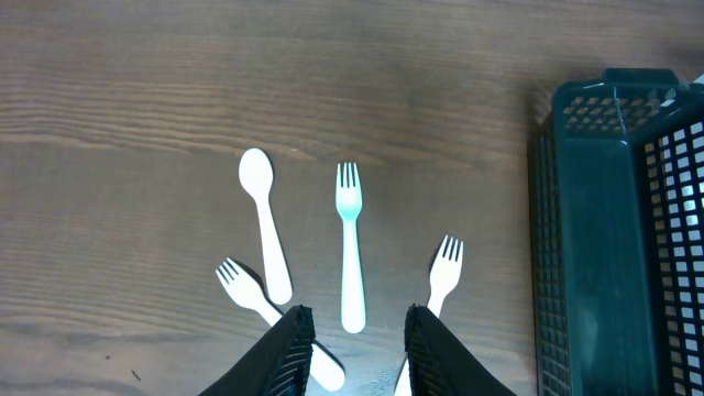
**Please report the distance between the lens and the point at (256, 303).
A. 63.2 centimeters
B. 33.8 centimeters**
B.

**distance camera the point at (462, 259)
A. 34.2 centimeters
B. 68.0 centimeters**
A.

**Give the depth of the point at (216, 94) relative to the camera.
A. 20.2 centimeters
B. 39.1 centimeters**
B.

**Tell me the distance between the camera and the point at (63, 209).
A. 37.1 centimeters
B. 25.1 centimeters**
A.

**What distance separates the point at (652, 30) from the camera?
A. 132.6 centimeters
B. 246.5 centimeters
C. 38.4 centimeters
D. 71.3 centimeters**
C.

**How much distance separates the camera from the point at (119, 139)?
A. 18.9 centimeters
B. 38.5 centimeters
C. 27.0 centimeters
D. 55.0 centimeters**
B.

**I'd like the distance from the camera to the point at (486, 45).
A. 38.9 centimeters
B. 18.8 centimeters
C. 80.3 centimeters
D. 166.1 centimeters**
A.

